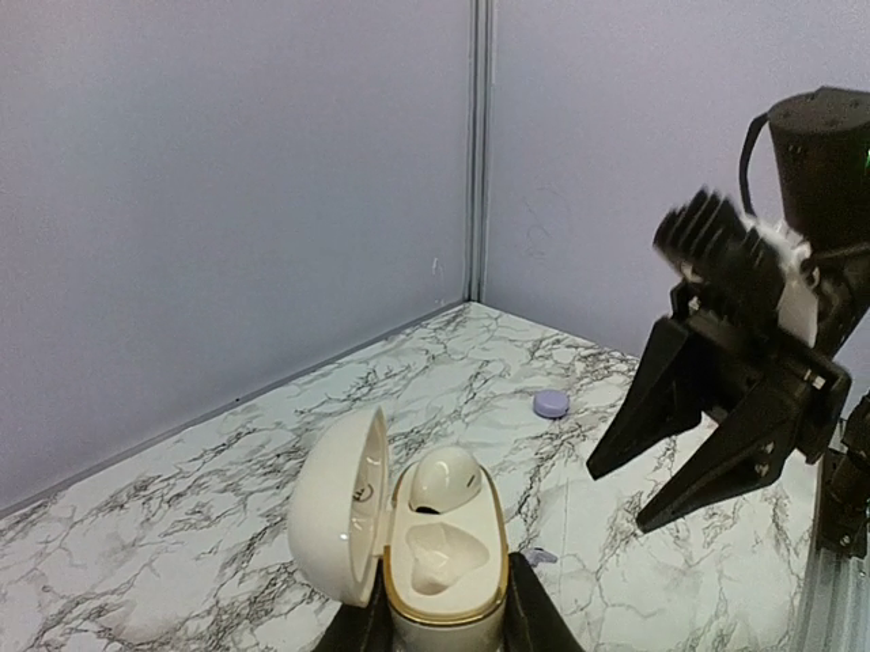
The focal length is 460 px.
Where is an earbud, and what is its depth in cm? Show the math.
Position in the image: (449, 478)
Edge pixels: (413, 479), (481, 479)
Size in pixels = 481 - 413 = 68 px
True size ≈ 1.5 cm
Depth = focal length * true size / size in pixels = 460 * 1.5 / 68 = 10.1 cm
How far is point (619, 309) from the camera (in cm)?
78.8
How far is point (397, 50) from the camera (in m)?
0.651
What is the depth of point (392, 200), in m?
0.755
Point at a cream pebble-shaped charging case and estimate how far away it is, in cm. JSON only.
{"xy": [445, 560], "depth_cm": 7.7}
